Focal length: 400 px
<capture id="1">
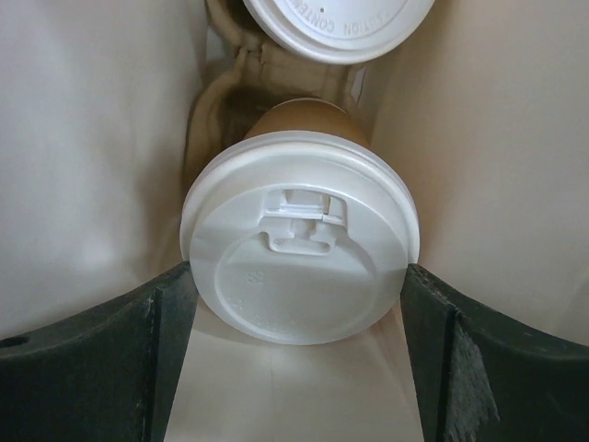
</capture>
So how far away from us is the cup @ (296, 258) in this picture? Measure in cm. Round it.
Looking through the camera, the cup @ (296, 258) is about 14 centimeters away.
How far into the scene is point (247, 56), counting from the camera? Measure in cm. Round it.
The photo places point (247, 56) at a depth of 20 centimeters.
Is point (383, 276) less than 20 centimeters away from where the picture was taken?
yes
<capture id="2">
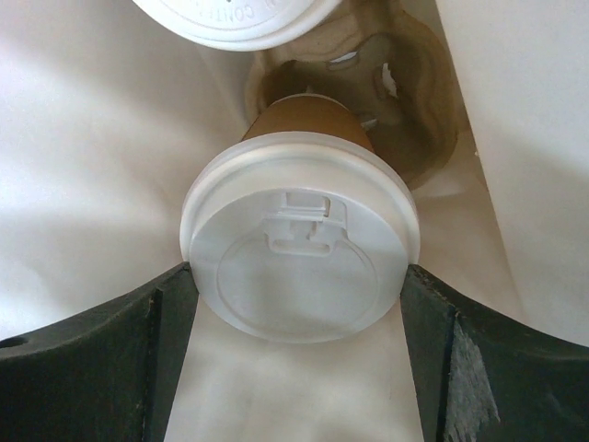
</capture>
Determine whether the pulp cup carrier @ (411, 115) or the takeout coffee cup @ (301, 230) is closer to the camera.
Measured from the camera, the closer of the pulp cup carrier @ (411, 115) and the takeout coffee cup @ (301, 230) is the takeout coffee cup.
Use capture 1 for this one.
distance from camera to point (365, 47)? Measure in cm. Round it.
The depth of point (365, 47) is 16 centimeters.
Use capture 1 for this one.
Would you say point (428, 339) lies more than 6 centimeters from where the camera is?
yes
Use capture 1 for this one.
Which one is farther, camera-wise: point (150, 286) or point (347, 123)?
From the camera's viewpoint, the farther of point (150, 286) and point (347, 123) is point (347, 123).
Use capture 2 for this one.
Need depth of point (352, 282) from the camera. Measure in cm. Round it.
The depth of point (352, 282) is 14 centimeters.
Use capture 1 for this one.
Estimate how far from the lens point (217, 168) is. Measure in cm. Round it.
The distance from the camera to point (217, 168) is 13 centimeters.
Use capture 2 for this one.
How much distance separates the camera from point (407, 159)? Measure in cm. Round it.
The camera is separated from point (407, 159) by 23 centimeters.
